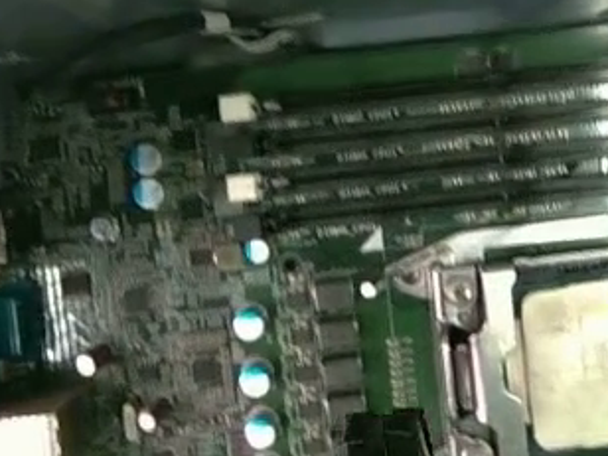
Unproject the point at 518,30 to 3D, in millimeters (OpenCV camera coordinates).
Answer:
(57, -53, 203)

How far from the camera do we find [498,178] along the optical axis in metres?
0.215

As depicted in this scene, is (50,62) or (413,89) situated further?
(413,89)

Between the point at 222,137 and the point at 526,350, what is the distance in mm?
100

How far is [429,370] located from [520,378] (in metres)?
0.025

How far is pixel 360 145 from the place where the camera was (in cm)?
21.4

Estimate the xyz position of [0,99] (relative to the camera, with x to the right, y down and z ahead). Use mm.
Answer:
(-64, -27, 167)

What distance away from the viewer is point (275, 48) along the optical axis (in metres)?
0.206

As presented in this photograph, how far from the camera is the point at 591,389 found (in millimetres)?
213

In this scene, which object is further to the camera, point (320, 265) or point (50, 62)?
point (320, 265)

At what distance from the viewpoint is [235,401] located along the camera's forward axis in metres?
0.224

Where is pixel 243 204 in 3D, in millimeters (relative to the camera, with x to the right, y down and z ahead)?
(-16, -7, 210)

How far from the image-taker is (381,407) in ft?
0.732

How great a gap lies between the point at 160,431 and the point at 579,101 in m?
0.148

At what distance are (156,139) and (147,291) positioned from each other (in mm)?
42

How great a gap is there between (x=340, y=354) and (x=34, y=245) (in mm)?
89

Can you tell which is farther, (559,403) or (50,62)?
(559,403)

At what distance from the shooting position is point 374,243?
219 millimetres

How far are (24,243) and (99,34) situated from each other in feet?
0.282

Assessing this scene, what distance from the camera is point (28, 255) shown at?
0.221m

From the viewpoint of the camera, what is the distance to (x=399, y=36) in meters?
0.206
